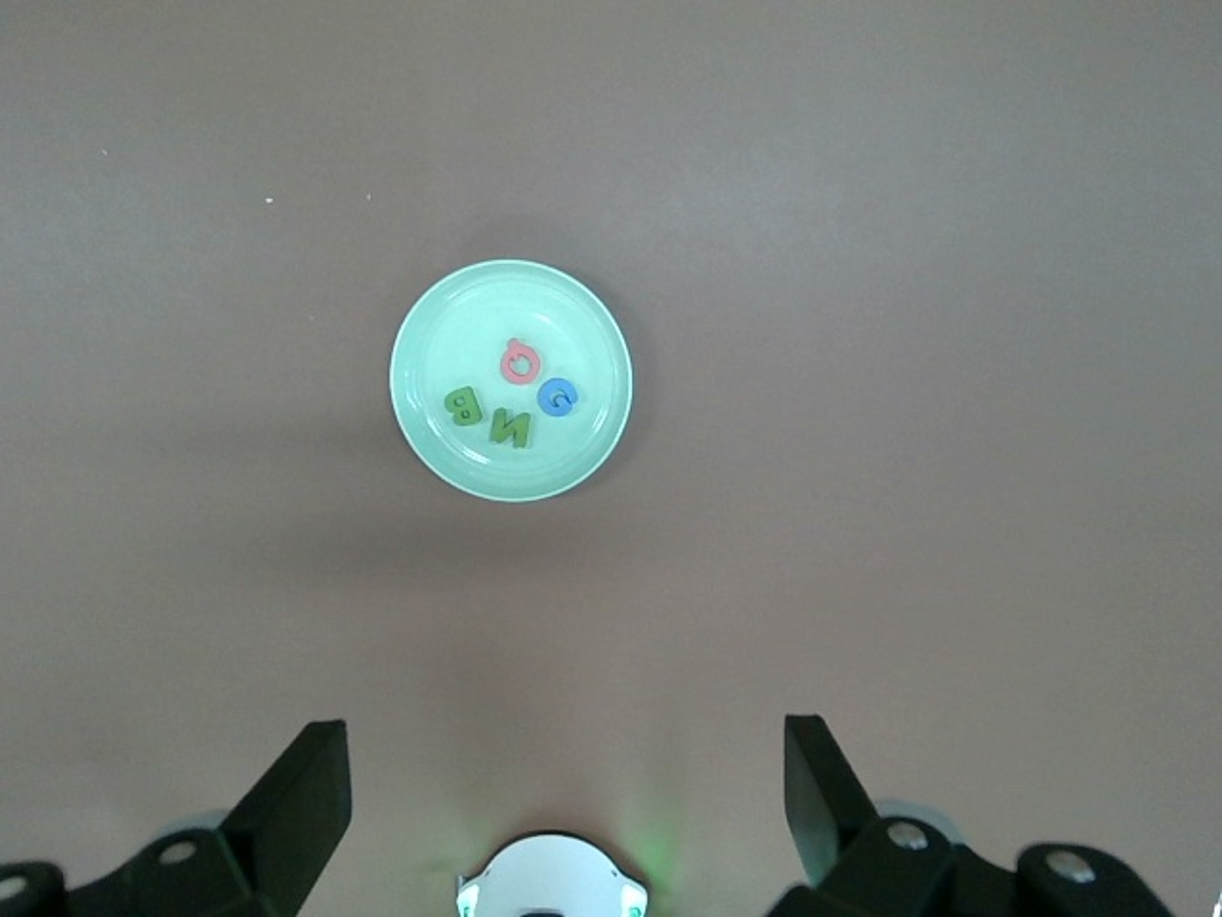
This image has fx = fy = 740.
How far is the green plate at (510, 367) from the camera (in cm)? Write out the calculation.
Real size ≈ 19.8 cm
Edge pixels: (510, 260), (510, 501)
Size in pixels = 501 − 260 = 241 px
Distance from the camera = focal length × real size / size in pixels = 740 × 19.8 / 241 = 60.8 cm
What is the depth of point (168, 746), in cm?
70.8
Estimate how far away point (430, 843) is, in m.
0.730
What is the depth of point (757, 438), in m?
0.637
